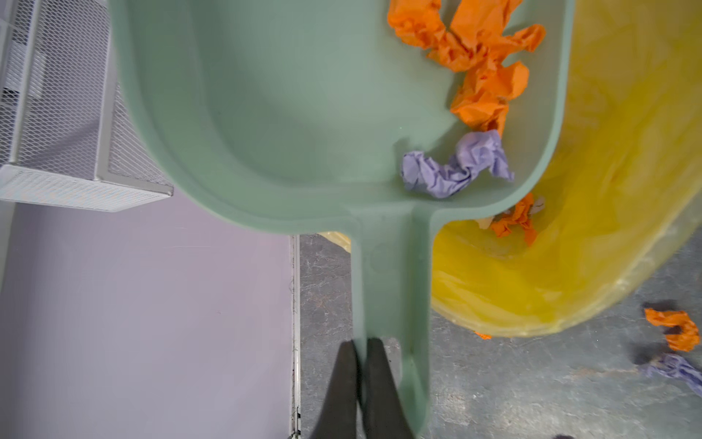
(1) Which is farther away in this picture, pixel (82, 261) or pixel (525, 116)?
Solution: Pixel (82, 261)
(2) Which is farther away in this picture, pixel (213, 408) or the mint-green dustpan seen at (284, 114)?
Solution: Pixel (213, 408)
(3) Which is farther away in this picture, pixel (635, 381) or the bin liner seen at (607, 247)?
Solution: Pixel (635, 381)
(4) Range to pixel (396, 78) in millimeters? A rough figure will do.
Solution: Approximately 108 mm
